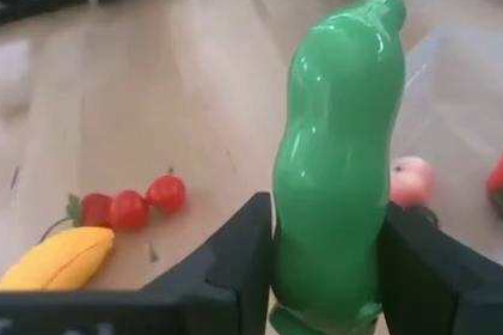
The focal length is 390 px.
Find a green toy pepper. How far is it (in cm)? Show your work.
Location: (348, 66)
Endpoints: (273, 169), (387, 180)
Span in the image = √((387 − 273)² + (180 − 169)²) = 115 px
True span ≈ 2.6 cm
Depth = focal length × true span / span in the image = 390 × 2.6 / 115 = 8.8 cm
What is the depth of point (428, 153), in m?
0.27
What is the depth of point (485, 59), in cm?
33.1
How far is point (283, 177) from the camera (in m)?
0.09
